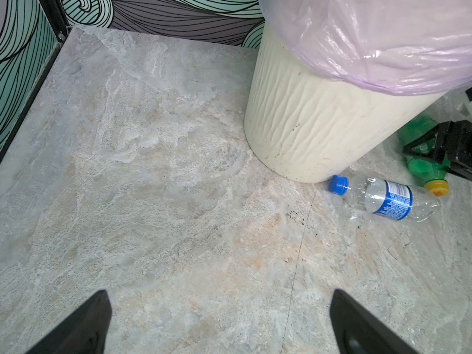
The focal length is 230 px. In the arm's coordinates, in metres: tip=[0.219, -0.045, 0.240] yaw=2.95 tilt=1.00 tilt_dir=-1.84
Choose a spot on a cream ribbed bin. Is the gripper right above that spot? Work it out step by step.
Cream ribbed bin: at (305, 127)
Spot straight below the gripper: (195, 309)
Gap right in the picture ≈ 0.128 m
Gap up in the picture ≈ 0.190 m
Picture right, in the arm's axes = (cos(yaw), sin(yaw)) = (cos(2.95), sin(2.95)) = (-0.982, 0.190)
Picture up, in the arm's axes = (-sin(yaw), cos(yaw)) = (-0.190, -0.982)
Move = gap right × picture right + gap up × picture up = 0.128 × (-0.982, 0.190) + 0.190 × (-0.190, -0.982) = (-0.162, -0.162) m
Target = tip + move = (0.219, -0.045) + (-0.162, -0.162) = (0.057, -0.207) m
Length of the move = √((-0.162)² + (-0.162)²) = 0.229 m
Lined up (within 0.02 m)? 0.229 ≥ 0.02, so no
